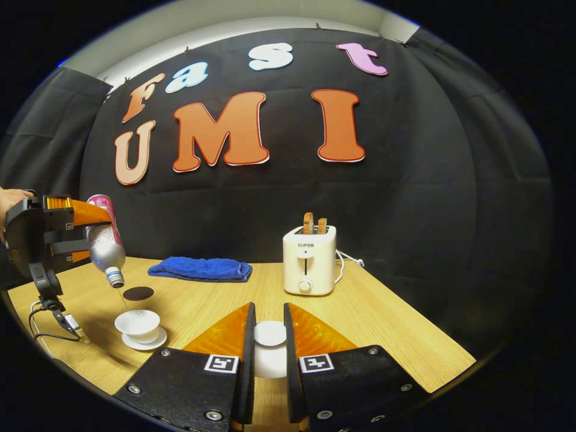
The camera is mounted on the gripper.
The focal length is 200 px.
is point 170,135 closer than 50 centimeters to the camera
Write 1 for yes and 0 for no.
0

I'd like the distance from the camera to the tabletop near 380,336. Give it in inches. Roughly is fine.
9 inches, roughly.

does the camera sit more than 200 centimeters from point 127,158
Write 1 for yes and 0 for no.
0

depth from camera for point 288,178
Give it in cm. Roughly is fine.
Approximately 60 centimeters.

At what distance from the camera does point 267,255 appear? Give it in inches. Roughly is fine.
About 26 inches from the camera.

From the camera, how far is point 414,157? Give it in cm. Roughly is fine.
Roughly 51 centimeters from the viewpoint.

